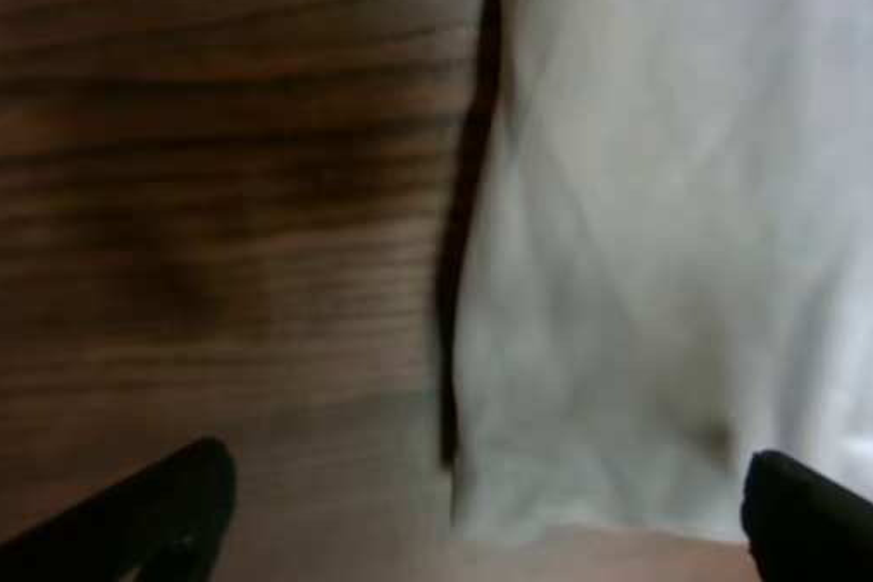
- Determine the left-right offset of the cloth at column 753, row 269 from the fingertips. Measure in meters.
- 0.060 m right
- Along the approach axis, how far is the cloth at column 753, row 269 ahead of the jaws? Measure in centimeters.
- 4.5 cm
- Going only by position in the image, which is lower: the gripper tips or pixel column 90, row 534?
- pixel column 90, row 534
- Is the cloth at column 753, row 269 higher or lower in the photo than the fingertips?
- higher
